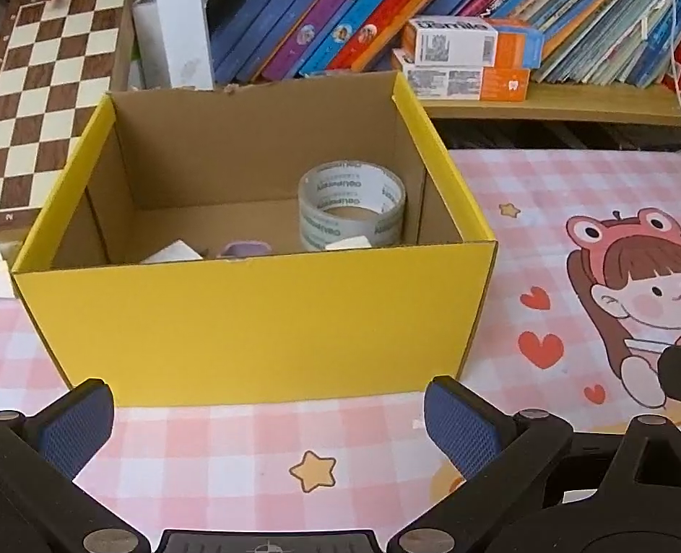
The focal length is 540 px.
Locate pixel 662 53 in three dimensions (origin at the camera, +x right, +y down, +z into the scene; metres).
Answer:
(0.441, -0.286, 0.583)

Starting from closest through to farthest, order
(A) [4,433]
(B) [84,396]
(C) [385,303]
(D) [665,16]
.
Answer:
(A) [4,433] → (B) [84,396] → (C) [385,303] → (D) [665,16]

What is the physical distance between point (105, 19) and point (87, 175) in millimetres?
227

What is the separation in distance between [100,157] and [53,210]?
0.101 metres

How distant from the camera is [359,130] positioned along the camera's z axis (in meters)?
0.431

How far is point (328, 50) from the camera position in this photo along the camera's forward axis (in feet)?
1.790

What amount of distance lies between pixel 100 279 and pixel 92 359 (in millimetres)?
66

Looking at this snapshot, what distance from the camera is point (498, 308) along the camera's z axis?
0.383 metres

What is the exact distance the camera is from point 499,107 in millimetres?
541

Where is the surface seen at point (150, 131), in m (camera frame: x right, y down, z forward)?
(-0.152, -0.118, 0.406)

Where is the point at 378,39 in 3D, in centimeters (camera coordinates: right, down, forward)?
(4.6, -25.1, 53.6)

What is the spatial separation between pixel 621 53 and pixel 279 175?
1.568 ft

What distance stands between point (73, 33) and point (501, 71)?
1.442ft

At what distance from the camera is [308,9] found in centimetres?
51.4

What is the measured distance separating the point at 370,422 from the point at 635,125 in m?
0.633

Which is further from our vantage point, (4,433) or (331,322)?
(331,322)

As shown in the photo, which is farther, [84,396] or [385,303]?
[385,303]

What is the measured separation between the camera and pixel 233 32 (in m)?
0.521

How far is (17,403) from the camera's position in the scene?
0.305 meters

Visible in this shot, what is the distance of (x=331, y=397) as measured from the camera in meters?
0.320

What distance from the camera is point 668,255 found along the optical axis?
43.3 cm

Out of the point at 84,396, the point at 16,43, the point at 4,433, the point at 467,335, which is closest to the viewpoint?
the point at 4,433

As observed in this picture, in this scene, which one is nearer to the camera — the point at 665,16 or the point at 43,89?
the point at 43,89
